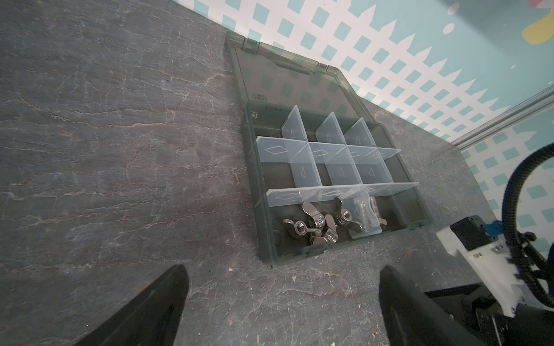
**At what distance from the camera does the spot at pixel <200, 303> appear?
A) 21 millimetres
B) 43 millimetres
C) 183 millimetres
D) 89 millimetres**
C)

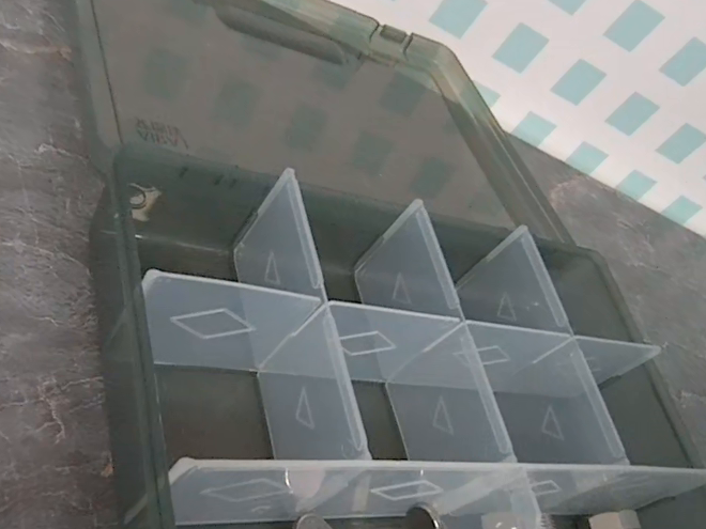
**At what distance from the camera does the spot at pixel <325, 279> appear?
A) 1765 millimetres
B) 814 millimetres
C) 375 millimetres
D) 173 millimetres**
C)

